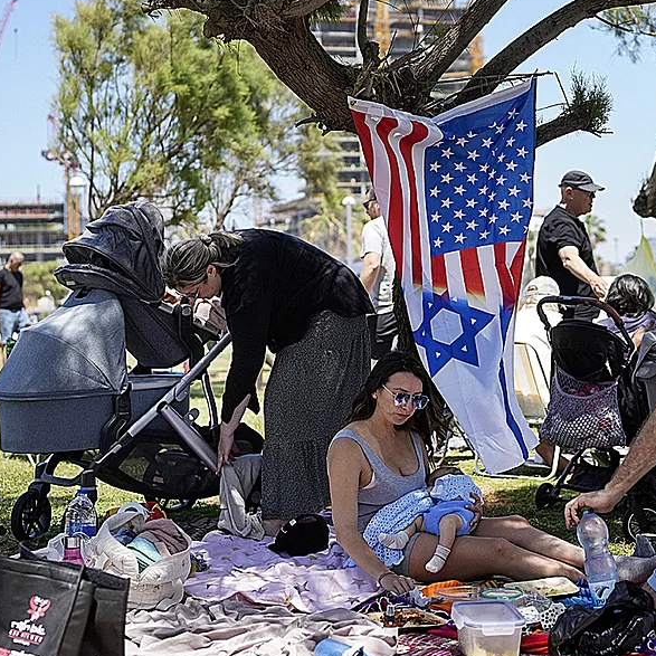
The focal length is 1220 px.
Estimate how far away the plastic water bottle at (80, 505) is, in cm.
488.7
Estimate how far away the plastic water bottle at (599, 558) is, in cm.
432.8
